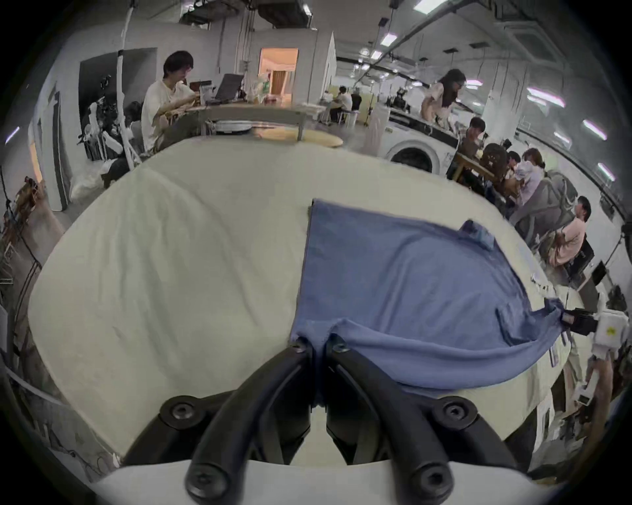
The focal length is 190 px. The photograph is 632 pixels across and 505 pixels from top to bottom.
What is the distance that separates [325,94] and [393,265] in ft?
19.978

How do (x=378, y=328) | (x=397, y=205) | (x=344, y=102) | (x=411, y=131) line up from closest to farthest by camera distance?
(x=378, y=328)
(x=397, y=205)
(x=411, y=131)
(x=344, y=102)

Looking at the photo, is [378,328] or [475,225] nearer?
[378,328]

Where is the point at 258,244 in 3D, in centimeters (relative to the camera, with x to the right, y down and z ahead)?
(-9.9, -1.5, 30.8)

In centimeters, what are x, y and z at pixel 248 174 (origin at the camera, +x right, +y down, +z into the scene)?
(-19.4, -22.4, 48.2)

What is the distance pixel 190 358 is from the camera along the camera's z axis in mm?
172

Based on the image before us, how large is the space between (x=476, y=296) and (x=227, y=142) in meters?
1.042

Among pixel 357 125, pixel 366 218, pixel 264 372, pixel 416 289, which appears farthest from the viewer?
pixel 357 125

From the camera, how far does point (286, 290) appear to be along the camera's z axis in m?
0.260

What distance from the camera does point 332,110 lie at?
14.685 feet

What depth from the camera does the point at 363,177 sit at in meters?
0.602

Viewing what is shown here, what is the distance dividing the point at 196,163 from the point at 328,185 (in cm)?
45.3

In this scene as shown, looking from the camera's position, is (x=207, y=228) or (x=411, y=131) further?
(x=411, y=131)

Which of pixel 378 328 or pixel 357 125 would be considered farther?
pixel 357 125

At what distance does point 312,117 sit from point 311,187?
5.602m

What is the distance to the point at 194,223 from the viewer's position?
0.314 m

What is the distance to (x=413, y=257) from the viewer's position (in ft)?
1.116

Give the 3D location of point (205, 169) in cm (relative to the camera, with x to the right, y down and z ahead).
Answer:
(-34.3, -25.7, 47.7)

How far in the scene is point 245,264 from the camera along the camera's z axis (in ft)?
0.905

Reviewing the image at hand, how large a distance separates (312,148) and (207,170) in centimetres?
49.0

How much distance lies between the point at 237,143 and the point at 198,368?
86.7 centimetres

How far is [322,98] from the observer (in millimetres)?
4248

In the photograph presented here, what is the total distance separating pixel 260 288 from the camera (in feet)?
0.838
